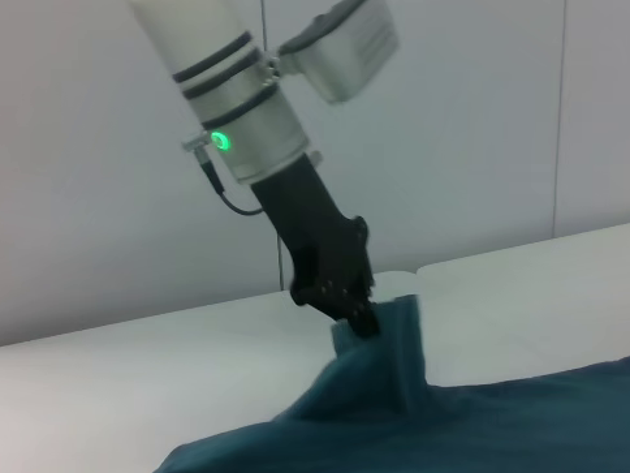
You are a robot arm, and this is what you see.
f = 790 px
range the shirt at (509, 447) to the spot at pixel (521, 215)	466 millimeters
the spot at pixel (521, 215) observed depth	1011 millimeters
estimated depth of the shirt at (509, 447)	600 millimeters
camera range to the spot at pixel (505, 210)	999 millimeters
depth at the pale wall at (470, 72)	912 millimeters
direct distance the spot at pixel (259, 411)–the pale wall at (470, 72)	472 millimeters
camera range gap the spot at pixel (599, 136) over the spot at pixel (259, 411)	338 millimeters
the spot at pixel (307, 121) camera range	860 millimeters
